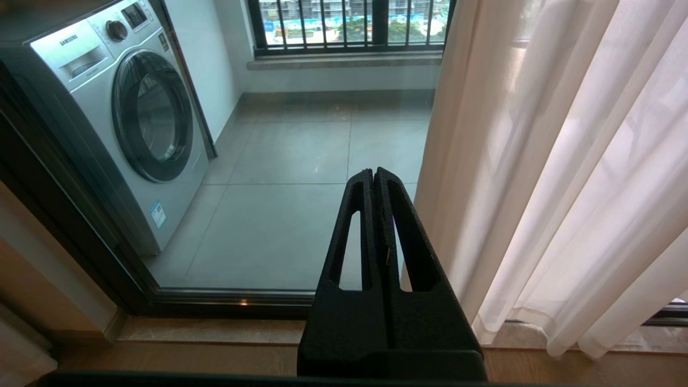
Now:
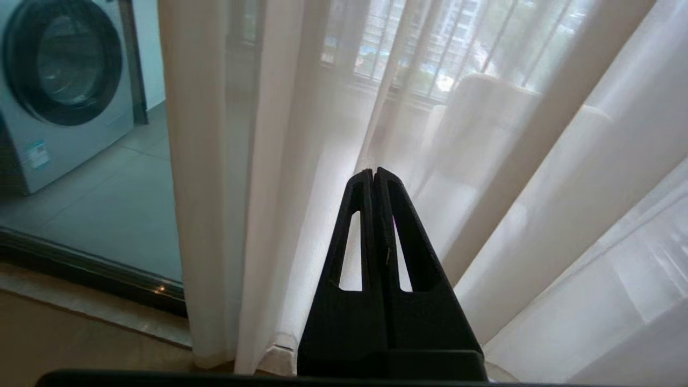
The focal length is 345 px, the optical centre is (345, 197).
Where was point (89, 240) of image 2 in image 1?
[232, 277]
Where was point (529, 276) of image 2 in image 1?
out of view
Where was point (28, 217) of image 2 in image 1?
[172, 274]
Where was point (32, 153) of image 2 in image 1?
[155, 215]
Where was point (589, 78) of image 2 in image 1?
out of view
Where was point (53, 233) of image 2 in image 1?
[199, 281]
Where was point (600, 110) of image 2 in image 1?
out of view
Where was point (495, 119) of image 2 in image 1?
out of view
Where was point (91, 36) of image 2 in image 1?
[162, 88]
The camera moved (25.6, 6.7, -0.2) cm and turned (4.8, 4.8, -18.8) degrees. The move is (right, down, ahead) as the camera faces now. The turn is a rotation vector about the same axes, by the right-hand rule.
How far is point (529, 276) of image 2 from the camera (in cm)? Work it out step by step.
In image 1: out of view, so can't triangulate
Depth ≈ 55.7 cm
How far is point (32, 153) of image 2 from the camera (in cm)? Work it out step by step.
In image 1: (155, 215)
Lens distortion: small
Corrected for the turn = (155, 215) rotated by (-4.8, -4.8, 18.8) degrees = (116, 175)
Parallax in x = 116 - 32 = 84 px
Pixels from centre = 116 - 345 = -229 px
Depth = (focal length × move right - pixels from centre × move ahead) / parallax = (345 × 25.6 - (-229) × (-0.2)) / 84 = (8832 - 45.8) / 84 = 8786.2 / 84 = 104.6 cm
